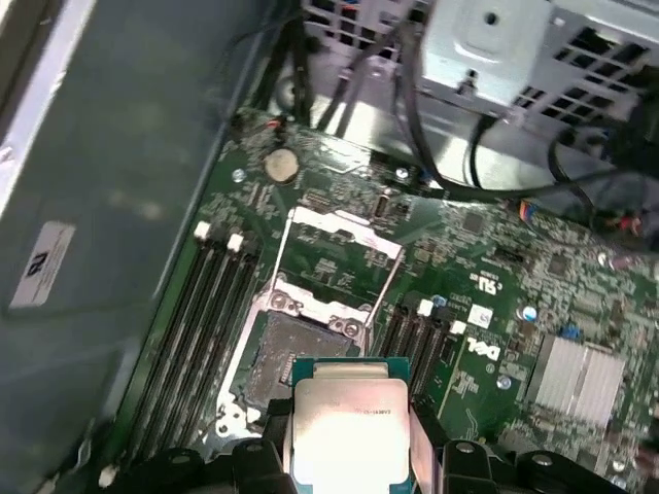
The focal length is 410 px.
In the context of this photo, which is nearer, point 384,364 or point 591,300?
point 384,364

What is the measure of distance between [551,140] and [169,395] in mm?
293

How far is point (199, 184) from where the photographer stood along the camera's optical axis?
0.25 metres

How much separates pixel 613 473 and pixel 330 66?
0.31 meters

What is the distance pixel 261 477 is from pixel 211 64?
191 mm

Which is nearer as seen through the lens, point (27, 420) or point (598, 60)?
point (27, 420)

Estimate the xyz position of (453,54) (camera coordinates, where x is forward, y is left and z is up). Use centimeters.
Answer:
(17.5, -5.5, 8.5)

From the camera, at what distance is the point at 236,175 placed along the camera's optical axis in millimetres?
253

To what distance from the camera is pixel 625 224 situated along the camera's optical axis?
9.69 inches

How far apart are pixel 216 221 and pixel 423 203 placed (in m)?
0.13

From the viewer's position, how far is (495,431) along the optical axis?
0.24m

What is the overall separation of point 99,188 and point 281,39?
180 mm

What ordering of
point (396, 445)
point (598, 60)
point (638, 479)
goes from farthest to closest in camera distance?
point (638, 479)
point (598, 60)
point (396, 445)

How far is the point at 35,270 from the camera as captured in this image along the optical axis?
0.446 ft

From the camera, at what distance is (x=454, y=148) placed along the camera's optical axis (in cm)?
27.0

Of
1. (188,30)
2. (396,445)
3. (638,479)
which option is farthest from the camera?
(638,479)

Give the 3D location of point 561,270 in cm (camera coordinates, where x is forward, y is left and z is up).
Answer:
(25.0, -14.4, -1.2)

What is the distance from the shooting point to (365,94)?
10.78 inches

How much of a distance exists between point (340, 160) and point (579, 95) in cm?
14.3

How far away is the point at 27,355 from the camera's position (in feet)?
0.48

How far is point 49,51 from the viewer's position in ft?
0.34

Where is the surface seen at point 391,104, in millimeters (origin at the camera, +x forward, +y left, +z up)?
(273, -43, 98)
